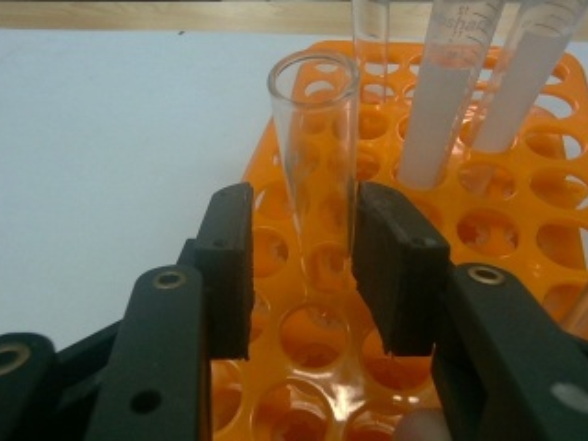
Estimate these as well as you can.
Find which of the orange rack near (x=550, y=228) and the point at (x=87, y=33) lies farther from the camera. the point at (x=87, y=33)
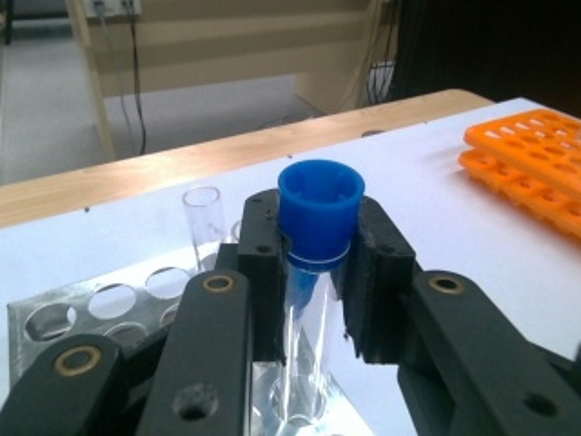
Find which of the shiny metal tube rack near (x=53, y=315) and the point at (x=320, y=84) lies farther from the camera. the point at (x=320, y=84)
